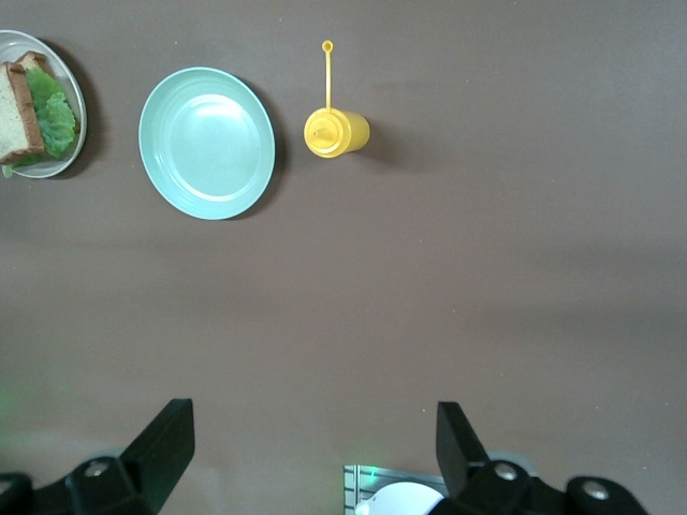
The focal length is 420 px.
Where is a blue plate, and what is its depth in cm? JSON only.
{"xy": [206, 134], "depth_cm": 57.1}
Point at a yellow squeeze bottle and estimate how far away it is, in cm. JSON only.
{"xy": [335, 133], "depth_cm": 39.8}
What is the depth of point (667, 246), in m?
0.50
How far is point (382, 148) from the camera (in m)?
0.53
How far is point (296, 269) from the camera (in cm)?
60.7
